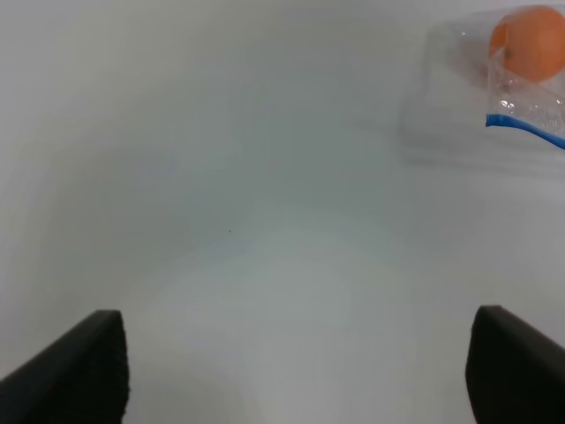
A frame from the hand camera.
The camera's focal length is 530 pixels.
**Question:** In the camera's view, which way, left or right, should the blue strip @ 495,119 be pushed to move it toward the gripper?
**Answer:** Left.

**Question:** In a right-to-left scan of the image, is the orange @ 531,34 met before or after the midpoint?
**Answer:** Before.

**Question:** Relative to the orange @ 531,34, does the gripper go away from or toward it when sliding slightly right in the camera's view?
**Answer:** Toward.

